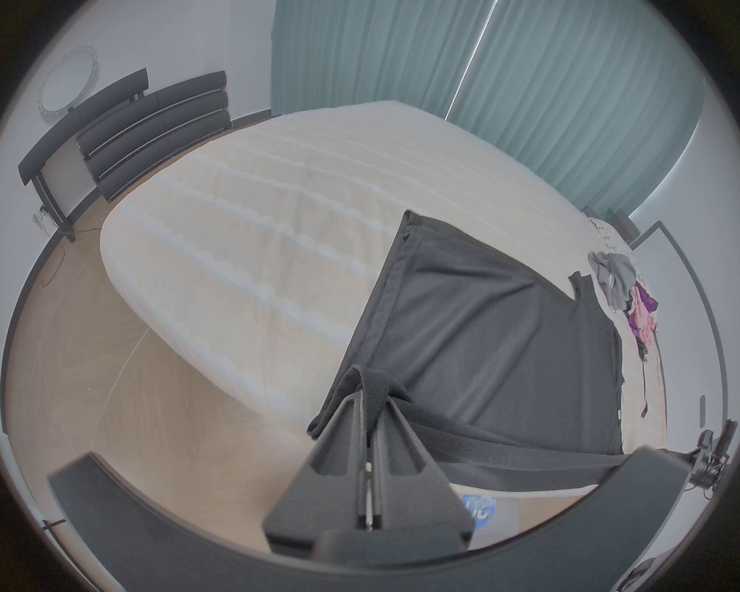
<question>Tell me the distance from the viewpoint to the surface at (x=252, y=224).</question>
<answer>212 mm</answer>
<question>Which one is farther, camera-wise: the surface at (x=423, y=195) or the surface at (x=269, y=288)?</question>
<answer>the surface at (x=423, y=195)</answer>
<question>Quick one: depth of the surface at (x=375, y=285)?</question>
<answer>211 mm</answer>
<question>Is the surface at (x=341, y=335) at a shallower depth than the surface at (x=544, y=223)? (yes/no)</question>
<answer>yes</answer>
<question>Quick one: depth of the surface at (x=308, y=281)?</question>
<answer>197 mm</answer>
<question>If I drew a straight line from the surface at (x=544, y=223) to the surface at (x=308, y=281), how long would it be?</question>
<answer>659 mm</answer>
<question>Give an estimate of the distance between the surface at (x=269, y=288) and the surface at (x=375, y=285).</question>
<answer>108 mm</answer>
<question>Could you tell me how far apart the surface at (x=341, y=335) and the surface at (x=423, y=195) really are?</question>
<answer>288 mm</answer>
